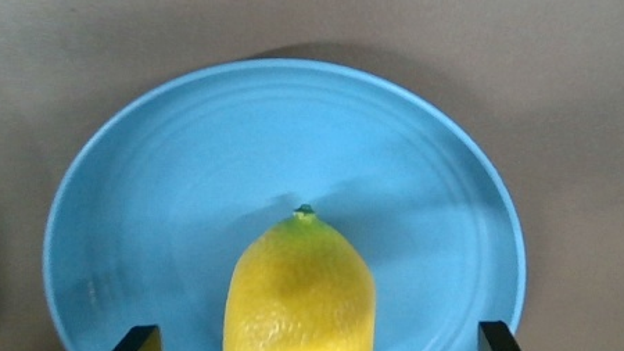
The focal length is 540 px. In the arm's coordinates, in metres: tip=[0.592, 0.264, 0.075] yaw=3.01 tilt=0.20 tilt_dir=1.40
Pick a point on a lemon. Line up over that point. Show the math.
Lemon: at (300, 314)
Going straight down, the gripper lands at: (326, 274)
Error right in the picture ~ -0.009 m
Error up in the picture ~ -0.009 m
Picture right, in the arm's axes = (cos(yaw), sin(yaw)) = (cos(3.01), sin(3.01)) = (-0.991, 0.131)
Picture up, in the arm's axes = (-sin(yaw), cos(yaw)) = (-0.131, -0.991)
Move = error right * picture right + error up * picture up = -0.009 * (-0.991, 0.131) + (-0.009) * (-0.131, -0.991) = (0.010, 0.008) m
Target = tip + move = (0.592, 0.264) + (0.010, 0.008) = (0.602, 0.272) m
Distance to move = sqrt(0.010**2 + 0.008**2) = 0.013 m
Lined up to begin with (within 0.02 m)? 0.013 < 0.02, so yes
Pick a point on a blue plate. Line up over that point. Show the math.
Blue plate: at (212, 157)
Going straight down, the gripper lands at: (326, 274)
Error right in the picture ~ -0.047 m
Error up in the picture ~ 0.031 m
Picture right, in the arm's axes = (cos(yaw), sin(yaw)) = (cos(3.01), sin(3.01)) = (-0.991, 0.131)
Picture up, in the arm's axes = (-sin(yaw), cos(yaw)) = (-0.131, -0.991)
Move = error right * picture right + error up * picture up = -0.047 * (-0.991, 0.131) + 0.031 * (-0.131, -0.991) = (0.043, -0.037) m
Target = tip + move = (0.592, 0.264) + (0.043, -0.037) = (0.635, 0.227) m
Distance to move = sqrt(0.043**2 + (-0.037)**2) = 0.057 m
Lined up to begin with (within 0.02 m)? 0.057 >= 0.02, so no
